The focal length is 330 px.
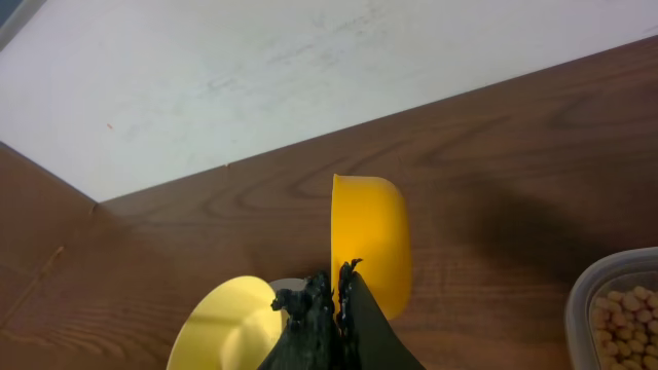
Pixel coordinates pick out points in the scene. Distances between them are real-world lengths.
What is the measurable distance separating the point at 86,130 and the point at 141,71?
251 millimetres

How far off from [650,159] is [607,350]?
18.8 centimetres

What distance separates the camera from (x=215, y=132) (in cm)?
59.0

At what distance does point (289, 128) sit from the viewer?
0.55 m

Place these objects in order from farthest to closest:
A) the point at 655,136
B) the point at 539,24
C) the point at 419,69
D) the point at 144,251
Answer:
1. the point at 144,251
2. the point at 419,69
3. the point at 539,24
4. the point at 655,136

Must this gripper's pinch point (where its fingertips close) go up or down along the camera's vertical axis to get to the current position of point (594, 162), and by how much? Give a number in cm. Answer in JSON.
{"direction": "up", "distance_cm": 5.3}

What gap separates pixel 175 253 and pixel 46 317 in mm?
338

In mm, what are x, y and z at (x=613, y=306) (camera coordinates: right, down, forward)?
(153, 66, 175)

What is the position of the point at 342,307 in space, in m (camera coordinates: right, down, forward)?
(0.004, 0.029, 0.077)

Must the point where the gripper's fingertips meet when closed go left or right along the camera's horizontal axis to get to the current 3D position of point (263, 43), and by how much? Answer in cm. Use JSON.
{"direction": "left", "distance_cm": 8.2}

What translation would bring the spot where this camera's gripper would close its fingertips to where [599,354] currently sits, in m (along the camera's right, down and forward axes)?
(0.136, 0.050, 0.069)

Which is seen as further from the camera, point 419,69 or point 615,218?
point 419,69

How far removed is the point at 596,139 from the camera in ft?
0.99

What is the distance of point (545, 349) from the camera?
0.22 meters

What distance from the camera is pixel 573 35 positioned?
0.36 m

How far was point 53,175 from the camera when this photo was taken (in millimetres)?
844

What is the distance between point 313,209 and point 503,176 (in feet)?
0.74

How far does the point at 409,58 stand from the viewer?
417mm

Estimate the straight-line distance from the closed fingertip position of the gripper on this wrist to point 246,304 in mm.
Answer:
239

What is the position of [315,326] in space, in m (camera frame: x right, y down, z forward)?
(-0.002, 0.030, 0.071)

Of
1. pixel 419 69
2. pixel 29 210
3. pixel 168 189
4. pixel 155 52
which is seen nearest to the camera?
pixel 419 69

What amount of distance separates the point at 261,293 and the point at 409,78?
0.32 m

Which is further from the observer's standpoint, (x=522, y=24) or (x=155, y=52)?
(x=155, y=52)

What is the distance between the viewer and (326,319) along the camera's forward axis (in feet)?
0.24

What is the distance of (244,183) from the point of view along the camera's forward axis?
573 millimetres

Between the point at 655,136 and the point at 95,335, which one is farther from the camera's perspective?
the point at 95,335

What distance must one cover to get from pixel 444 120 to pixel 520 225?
17.7cm
